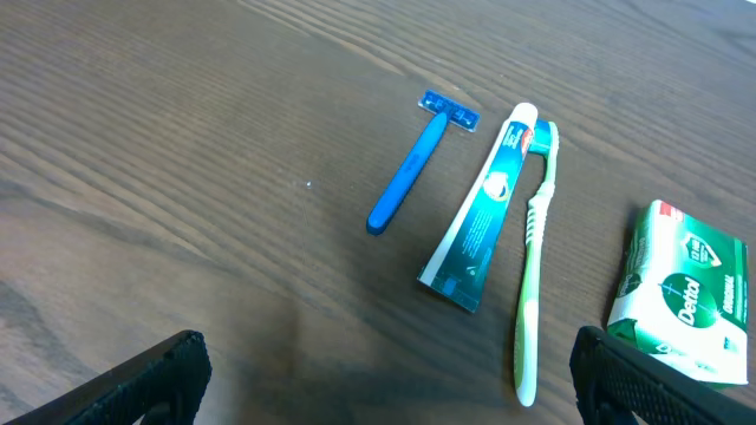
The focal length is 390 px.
In the camera image, the green Colgate toothpaste tube near (453, 273) is present on which side of the green soap pack near (678, 316): right or left?
Options: left | right
left

Is the strip of image to the left of the green soap pack near (678, 316) wider than the strip to its right?
Options: yes | no
yes

